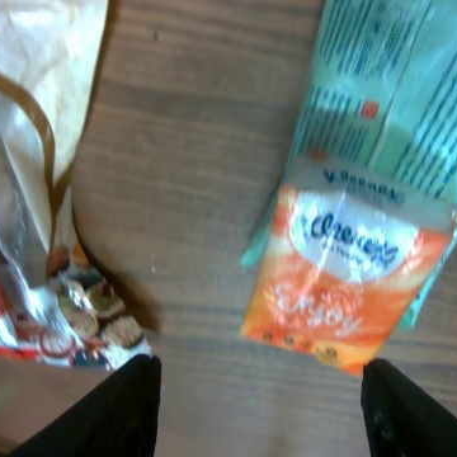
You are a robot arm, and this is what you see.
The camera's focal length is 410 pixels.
Measured across, the orange Kleenex tissue pack @ (359, 241) comes to 5 cm.
